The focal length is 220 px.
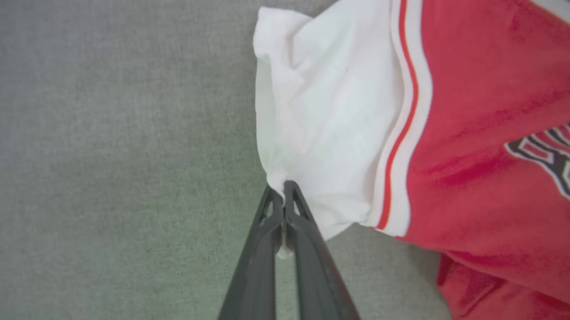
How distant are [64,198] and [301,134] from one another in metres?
0.16

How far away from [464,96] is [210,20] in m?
0.17

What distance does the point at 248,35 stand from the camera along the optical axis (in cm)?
14.8

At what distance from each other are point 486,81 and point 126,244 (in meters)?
0.26

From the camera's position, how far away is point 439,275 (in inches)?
6.06

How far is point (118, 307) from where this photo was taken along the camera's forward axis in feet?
0.46

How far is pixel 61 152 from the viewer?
0.14 metres

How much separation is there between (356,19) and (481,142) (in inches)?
4.38

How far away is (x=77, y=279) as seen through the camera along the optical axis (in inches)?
5.47

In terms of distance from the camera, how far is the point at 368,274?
15.0 cm

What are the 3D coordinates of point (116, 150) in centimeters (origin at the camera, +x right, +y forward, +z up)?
(-10.9, 14.0, 0.2)

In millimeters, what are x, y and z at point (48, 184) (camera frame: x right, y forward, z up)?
(-155, 138, -20)

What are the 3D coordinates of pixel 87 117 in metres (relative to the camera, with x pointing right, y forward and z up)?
(-0.130, 0.141, 0.024)

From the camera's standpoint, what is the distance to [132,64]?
0.471 ft

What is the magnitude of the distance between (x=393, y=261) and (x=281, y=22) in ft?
0.57

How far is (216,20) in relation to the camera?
5.83 inches

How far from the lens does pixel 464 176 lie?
0.14 m

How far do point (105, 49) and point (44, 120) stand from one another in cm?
6.3
